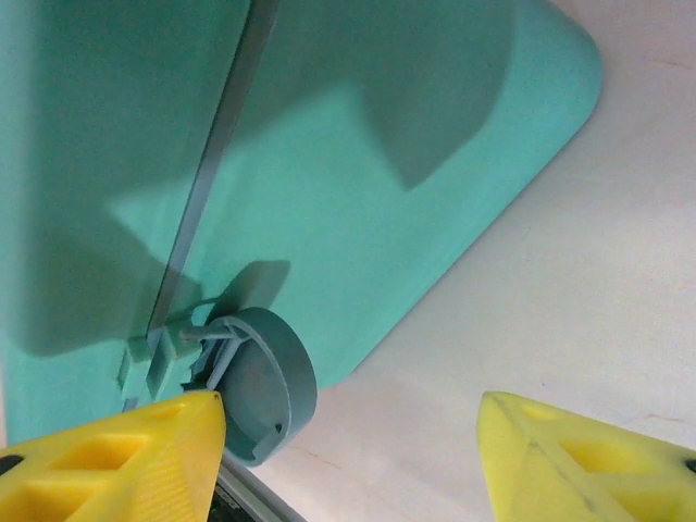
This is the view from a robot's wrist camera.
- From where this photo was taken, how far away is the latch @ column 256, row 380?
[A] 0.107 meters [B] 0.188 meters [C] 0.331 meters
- A
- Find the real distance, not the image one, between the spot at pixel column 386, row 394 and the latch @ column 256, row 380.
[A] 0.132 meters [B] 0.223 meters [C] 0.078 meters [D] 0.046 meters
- A
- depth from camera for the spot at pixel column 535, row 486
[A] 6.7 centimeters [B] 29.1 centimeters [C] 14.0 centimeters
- A
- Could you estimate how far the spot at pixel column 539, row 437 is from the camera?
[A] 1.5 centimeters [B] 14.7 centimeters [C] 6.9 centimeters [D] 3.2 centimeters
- C
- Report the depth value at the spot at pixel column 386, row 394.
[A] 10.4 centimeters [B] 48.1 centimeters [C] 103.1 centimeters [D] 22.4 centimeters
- D
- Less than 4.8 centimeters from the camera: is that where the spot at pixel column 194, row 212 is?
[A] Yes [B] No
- B
